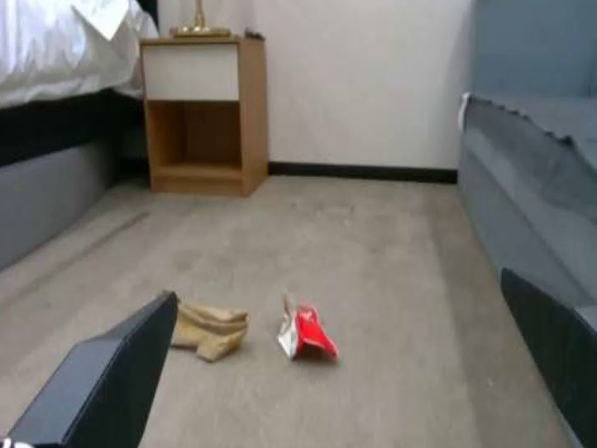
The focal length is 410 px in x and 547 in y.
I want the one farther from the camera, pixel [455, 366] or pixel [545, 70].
Pixel [545, 70].

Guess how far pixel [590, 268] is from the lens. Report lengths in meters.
0.454 metres.

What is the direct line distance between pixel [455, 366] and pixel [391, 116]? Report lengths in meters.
1.141 metres.

